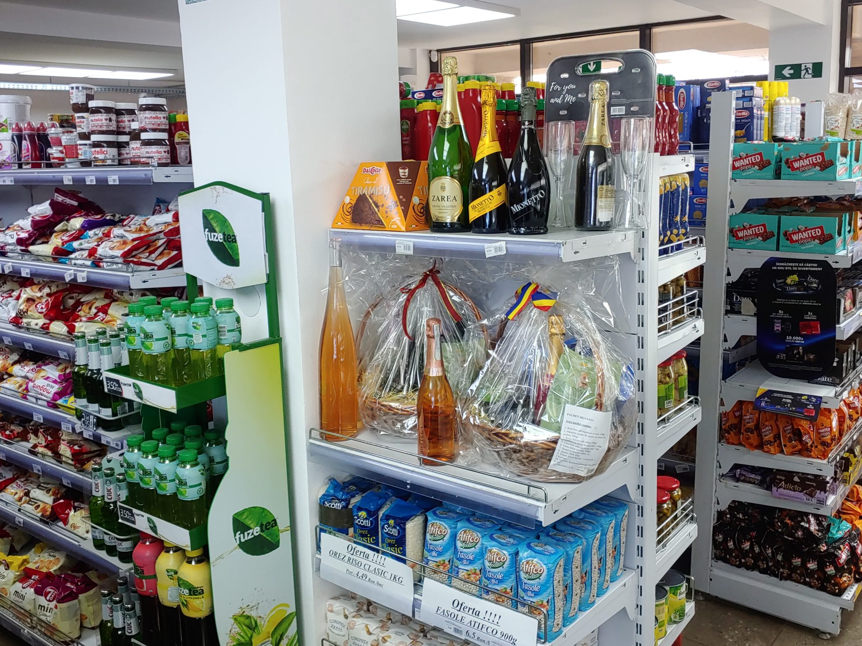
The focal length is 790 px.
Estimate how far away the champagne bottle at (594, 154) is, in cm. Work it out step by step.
Edges: (599, 79), (593, 230)
Actual size ≈ 32.9 cm
Size in pixels = √((599 - 593)² + (230 - 79)²) = 151 px
Distance = focal length × actual size / size in pixels = 790 × 32.9 / 151 = 172.1 cm
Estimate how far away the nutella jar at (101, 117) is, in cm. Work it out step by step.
Edges: (102, 100), (102, 134)
Actual size ≈ 10.7 cm
Size in pixels = 134 - 100 = 34 px
Distance = focal length × actual size / size in pixels = 790 × 10.7 / 34 = 248.6 cm
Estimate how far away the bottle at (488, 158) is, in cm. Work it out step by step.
Edges: (488, 84), (488, 233)
Actual size ≈ 32.8 cm
Size in pixels = 233 - 84 = 149 px
Distance = focal length × actual size / size in pixels = 790 × 32.8 / 149 = 173.9 cm
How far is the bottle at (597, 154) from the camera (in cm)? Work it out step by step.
Edges: (599, 79), (593, 230)
Actual size ≈ 32.9 cm
Size in pixels = √((599 - 593)² + (230 - 79)²) = 151 px
Distance = focal length × actual size / size in pixels = 790 × 32.9 / 151 = 172.1 cm
